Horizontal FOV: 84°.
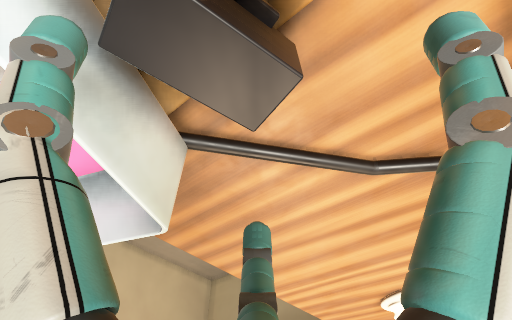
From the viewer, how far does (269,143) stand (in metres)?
0.283

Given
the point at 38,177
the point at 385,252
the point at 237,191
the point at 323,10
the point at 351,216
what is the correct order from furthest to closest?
the point at 385,252 > the point at 351,216 > the point at 237,191 > the point at 323,10 > the point at 38,177

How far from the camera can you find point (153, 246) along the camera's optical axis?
188.5 centimetres

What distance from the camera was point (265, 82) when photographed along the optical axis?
17.0cm

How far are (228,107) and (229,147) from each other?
0.303 ft

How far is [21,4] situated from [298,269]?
0.468 meters

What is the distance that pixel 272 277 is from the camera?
152 millimetres

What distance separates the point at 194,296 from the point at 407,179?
82.47 inches

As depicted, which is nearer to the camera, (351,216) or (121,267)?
(351,216)

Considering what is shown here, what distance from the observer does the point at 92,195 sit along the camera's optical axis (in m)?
0.260

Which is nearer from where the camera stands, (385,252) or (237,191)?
(237,191)

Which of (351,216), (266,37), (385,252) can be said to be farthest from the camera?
(385,252)

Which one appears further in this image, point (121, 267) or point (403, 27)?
point (121, 267)

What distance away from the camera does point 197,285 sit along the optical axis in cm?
214.0

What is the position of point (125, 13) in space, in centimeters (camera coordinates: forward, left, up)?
(14.2, 6.5, 7.3)

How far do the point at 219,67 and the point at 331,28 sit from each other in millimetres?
97

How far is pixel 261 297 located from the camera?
0.134m

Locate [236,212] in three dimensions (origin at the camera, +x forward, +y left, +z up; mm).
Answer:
(364, 25, -67)

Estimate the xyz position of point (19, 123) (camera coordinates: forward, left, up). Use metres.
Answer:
(0.064, 0.053, 0.008)

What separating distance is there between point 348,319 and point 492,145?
73.1 centimetres

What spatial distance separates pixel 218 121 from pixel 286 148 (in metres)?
0.072

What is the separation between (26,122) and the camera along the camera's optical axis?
0.066 metres

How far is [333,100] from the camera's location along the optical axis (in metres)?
0.249
